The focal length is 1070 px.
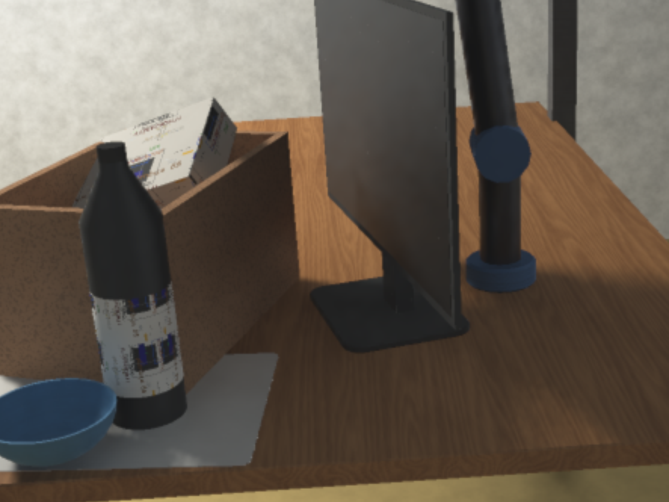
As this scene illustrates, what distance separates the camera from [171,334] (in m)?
1.17

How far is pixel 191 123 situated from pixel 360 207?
25.6 cm

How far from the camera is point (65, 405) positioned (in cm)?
120.2

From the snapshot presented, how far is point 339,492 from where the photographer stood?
8.622 ft

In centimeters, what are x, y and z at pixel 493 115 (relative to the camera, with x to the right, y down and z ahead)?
(20.9, -17.8, 141.9)

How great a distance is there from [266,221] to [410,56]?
0.38 metres

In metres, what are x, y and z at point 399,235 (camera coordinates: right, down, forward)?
(0.080, -0.019, 1.316)

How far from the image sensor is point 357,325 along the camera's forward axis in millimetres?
1388

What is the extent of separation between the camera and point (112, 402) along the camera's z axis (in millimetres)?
1162

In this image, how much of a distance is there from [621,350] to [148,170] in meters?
0.64

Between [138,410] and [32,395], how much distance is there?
4.89 inches

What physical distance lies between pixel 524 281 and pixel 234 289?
1.334ft

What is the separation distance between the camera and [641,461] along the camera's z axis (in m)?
1.10

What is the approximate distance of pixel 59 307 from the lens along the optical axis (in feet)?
4.17

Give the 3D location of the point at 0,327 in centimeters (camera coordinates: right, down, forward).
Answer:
(-40.6, 9.3, 131.2)

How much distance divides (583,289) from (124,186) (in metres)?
0.68

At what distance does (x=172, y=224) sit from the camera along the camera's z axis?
47.44 inches

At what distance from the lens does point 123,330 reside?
1.14 m
